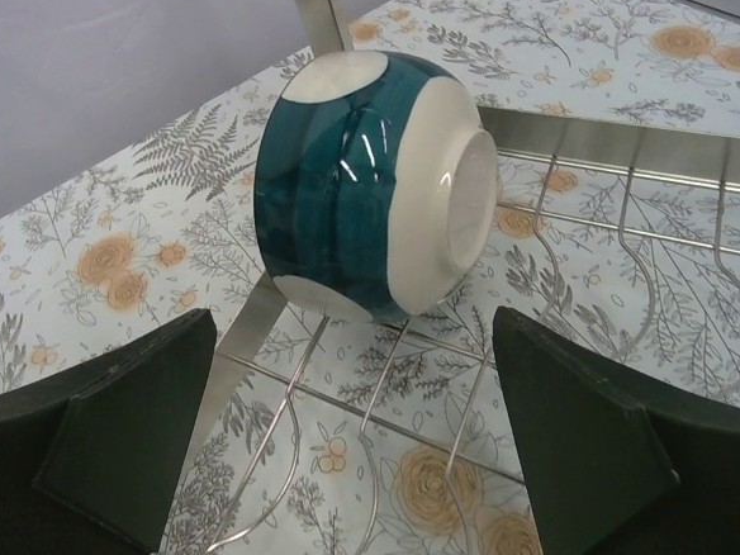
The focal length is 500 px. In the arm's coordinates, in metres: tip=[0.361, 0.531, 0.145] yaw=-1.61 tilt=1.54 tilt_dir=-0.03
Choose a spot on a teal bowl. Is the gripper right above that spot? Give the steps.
Teal bowl: at (376, 169)
Where the gripper would land: (409, 444)
Error right in the picture ≈ 0.012 m, ignoring height (the point only appears left of the landing spot because of the viewpoint)
Error up in the picture ≈ 0.044 m
Picture right, in the arm's axes = (cos(yaw), sin(yaw)) = (cos(-1.61), sin(-1.61)) = (-0.039, -0.999)
Picture up, in the arm's axes = (-sin(yaw), cos(yaw)) = (0.999, -0.039)
Move = error right * picture right + error up * picture up = 0.012 * (-0.039, -0.999) + 0.044 * (0.999, -0.039) = (0.043, -0.014) m
Target = tip + move = (0.361, 0.531) + (0.043, -0.014) = (0.404, 0.517) m
Distance to move = sqrt(0.043^2 + (-0.014)^2) = 0.045 m
Lined up (within 0.02 m)? 0.045 >= 0.02, so no
